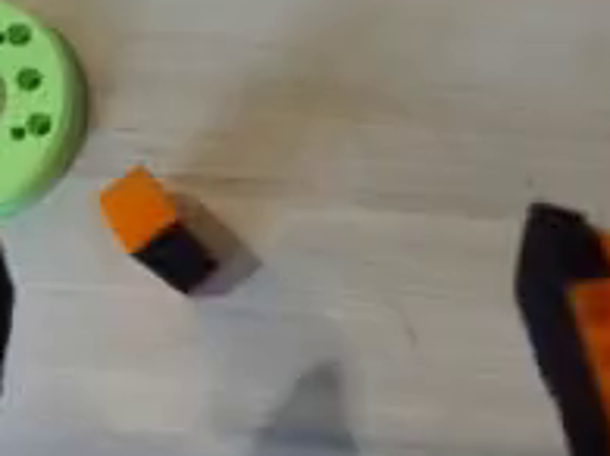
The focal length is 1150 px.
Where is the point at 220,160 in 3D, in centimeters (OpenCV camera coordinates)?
(-3.3, -2.6, 43.8)

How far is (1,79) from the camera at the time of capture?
0.443 metres

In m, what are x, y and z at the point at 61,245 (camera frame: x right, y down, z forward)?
(-0.094, 0.007, 0.436)

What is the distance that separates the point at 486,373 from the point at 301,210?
3.54 inches

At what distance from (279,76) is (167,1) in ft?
0.185

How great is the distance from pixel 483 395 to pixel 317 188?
0.097 m

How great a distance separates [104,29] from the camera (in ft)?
1.494

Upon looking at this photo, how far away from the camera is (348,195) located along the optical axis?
1.414ft

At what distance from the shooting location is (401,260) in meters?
0.424

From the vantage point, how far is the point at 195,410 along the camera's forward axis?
0.417 metres

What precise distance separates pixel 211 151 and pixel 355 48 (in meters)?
0.069

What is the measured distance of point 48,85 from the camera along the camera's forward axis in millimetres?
432

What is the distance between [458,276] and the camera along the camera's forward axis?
1.379 feet

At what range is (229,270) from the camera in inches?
16.85

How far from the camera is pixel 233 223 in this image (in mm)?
432

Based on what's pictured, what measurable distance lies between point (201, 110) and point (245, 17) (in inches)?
1.65

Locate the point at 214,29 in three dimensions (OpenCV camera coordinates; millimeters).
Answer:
(-36, -79, 451)

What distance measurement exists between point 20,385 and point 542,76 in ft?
0.748
